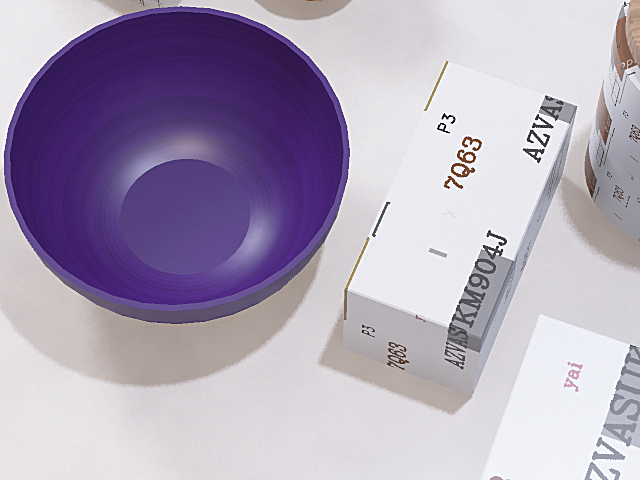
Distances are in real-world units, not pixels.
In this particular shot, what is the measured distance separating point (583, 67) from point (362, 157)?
12.6 cm

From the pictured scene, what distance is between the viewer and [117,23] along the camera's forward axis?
1.005 meters

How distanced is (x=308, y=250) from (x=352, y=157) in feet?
0.369

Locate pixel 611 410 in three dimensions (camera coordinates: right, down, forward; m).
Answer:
(0.115, 0.067, 0.821)

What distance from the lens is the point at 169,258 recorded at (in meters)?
1.022

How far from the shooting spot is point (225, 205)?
1.035 m

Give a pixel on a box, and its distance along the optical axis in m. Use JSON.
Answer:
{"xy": [457, 228], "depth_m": 0.956}

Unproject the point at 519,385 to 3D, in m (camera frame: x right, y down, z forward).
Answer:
(0.079, 0.058, 0.826)

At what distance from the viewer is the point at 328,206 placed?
0.991m

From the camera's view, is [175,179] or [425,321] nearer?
[425,321]

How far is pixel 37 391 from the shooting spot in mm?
995

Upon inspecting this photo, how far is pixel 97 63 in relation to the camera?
1019 millimetres

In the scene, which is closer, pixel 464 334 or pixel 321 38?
pixel 464 334

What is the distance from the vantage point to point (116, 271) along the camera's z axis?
1.014m

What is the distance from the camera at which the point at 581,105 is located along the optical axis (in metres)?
1.064

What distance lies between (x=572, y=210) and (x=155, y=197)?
20.8cm

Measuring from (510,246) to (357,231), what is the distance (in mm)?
106

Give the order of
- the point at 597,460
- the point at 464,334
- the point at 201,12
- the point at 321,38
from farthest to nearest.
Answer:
the point at 321,38
the point at 201,12
the point at 464,334
the point at 597,460
